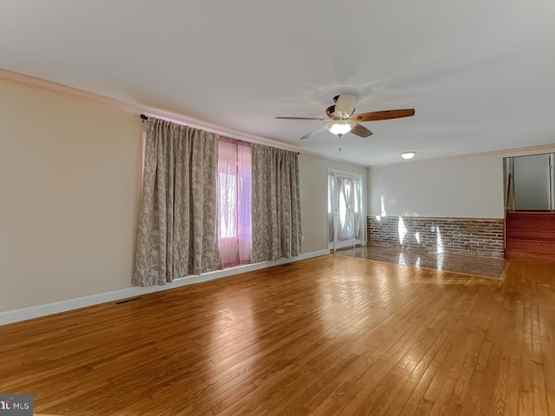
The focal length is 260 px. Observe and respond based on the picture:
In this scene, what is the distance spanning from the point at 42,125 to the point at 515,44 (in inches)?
179

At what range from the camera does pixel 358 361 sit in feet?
6.64

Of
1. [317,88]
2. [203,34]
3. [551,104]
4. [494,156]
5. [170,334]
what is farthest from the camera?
[494,156]

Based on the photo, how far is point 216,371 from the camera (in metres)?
1.90

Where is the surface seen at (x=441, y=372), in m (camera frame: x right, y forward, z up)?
(1.16, 1.89, -1.16)

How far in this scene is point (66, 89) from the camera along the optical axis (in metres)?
2.90

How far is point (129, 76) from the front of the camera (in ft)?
8.78

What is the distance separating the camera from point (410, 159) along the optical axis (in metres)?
7.25

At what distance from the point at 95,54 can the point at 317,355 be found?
316cm

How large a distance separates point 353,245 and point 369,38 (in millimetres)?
6224

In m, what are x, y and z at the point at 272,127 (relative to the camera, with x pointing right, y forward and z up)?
(-0.09, 4.35, 1.32)

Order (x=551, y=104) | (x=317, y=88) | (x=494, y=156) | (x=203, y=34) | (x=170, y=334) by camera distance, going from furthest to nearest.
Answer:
(x=494, y=156) > (x=551, y=104) > (x=317, y=88) > (x=170, y=334) > (x=203, y=34)

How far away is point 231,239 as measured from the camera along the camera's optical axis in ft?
15.1

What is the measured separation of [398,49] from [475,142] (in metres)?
4.29

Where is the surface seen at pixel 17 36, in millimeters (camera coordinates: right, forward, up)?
(-2032, 2038, 1345)

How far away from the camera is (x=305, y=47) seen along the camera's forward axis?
2199 mm

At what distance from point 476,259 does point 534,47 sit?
4.99m

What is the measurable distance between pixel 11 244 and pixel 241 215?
2937 millimetres

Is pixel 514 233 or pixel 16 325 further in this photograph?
pixel 514 233

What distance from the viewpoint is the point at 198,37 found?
6.78 ft

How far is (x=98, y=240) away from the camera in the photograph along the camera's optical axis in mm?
3188

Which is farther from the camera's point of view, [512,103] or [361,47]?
[512,103]

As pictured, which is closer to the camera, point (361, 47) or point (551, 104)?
point (361, 47)
